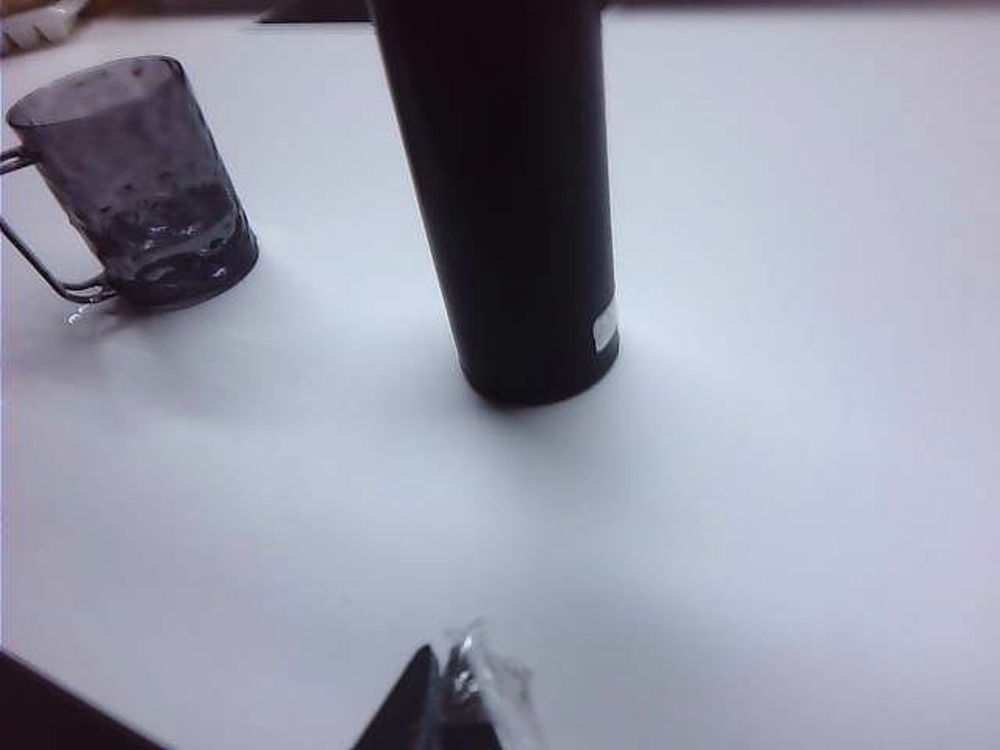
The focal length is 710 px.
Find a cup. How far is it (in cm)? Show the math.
Pixel: (141, 180)
Endpoints: (61, 79), (161, 310)
Size in pixels = √((161 − 61)² + (310 − 79)²) = 252 px
Real size ≈ 11.9 cm
Depth = focal length × real size ÷ size in pixels = 710 × 11.9 ÷ 252 = 33.5 cm
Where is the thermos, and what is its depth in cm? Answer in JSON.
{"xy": [508, 188], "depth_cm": 20.9}
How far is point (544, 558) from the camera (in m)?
0.219
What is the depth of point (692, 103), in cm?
43.5
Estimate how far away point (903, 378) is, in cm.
24.9
